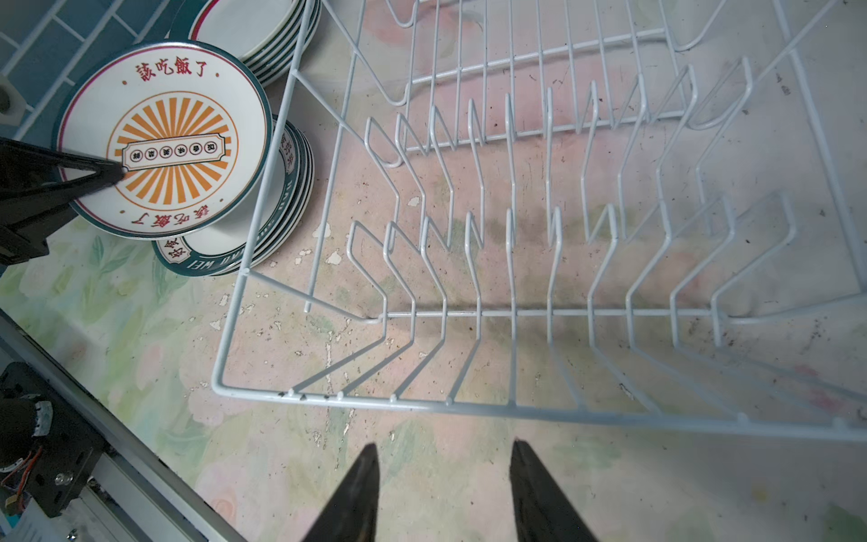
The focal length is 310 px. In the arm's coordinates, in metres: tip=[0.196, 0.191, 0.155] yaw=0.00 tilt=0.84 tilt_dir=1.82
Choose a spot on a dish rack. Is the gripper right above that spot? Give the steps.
Dish rack: at (627, 320)
Spot straight below the gripper: (490, 424)
Gap right in the image ≈ 0.104 m
Gap up in the image ≈ 0.066 m
Image right, in the arm's axes = (cos(yaw), sin(yaw)) = (cos(0.00), sin(0.00)) = (1.000, 0.000)
Image up, in the arm's axes = (-sin(yaw), cos(yaw)) = (0.000, 1.000)
Move = gap right · image right + gap up · image up = 0.104 · (1.000, 0.000) + 0.066 · (0.000, 1.000) = (0.104, 0.066) m
Target = tip + move = (0.196, 0.191) + (0.104, 0.066) = (0.300, 0.257) m
Length of the move = √(0.104² + 0.066²) = 0.123 m
Lined up (within 0.02 m)? 0.123 ≥ 0.02, so no
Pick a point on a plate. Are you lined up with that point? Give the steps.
Plate: at (170, 111)
Spot straight below the gripper: (490, 424)
Gap right in the image ≈ -0.262 m
Gap up in the image ≈ 0.246 m
Image right, in the arm's axes = (cos(yaw), sin(yaw)) = (cos(0.00), sin(0.00)) = (1.000, 0.000)
Image up, in the arm's axes = (-sin(yaw), cos(yaw)) = (0.000, 1.000)
Move = gap right · image right + gap up · image up = -0.262 · (1.000, 0.000) + 0.246 · (0.000, 1.000) = (-0.262, 0.246) m
Target = tip + move = (0.196, 0.191) + (-0.262, 0.246) = (-0.066, 0.437) m
Length of the move = √((-0.262)² + 0.246²) = 0.359 m
Lined up (within 0.02 m)? 0.359 ≥ 0.02, so no
